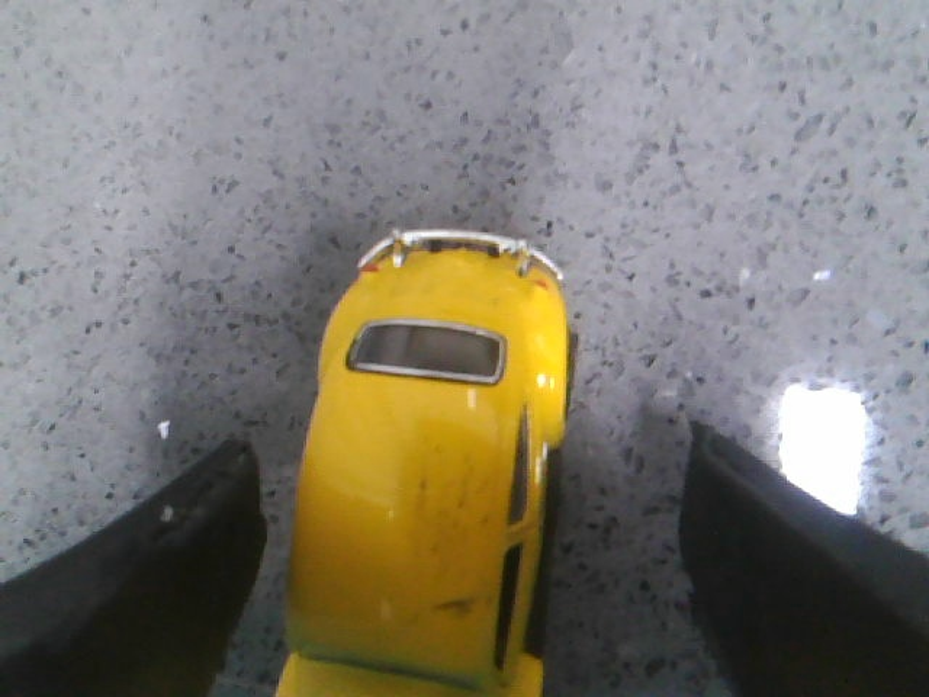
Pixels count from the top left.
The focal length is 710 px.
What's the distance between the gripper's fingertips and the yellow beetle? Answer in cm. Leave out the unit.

2.0

